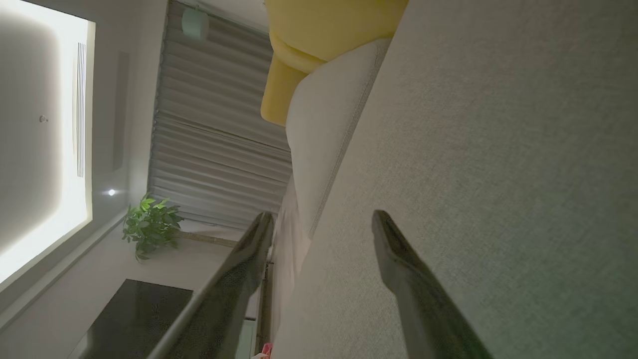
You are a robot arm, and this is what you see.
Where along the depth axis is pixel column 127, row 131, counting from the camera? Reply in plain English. In this image, the depth of pixel column 127, row 131 is roughly 3.373 m.
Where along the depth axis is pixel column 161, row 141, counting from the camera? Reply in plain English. In this image, the depth of pixel column 161, row 141 is roughly 3.545 m.
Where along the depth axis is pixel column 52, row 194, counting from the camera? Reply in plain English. In this image, the depth of pixel column 52, row 194 is roughly 2.526 m.
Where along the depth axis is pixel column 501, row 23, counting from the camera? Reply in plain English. In this image, the depth of pixel column 501, row 23 is roughly 0.161 m.
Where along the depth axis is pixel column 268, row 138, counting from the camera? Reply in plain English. In this image, the depth of pixel column 268, row 138 is roughly 3.695 m.
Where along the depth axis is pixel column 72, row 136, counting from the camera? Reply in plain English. In this image, the depth of pixel column 72, row 136 is roughly 2.595 m.
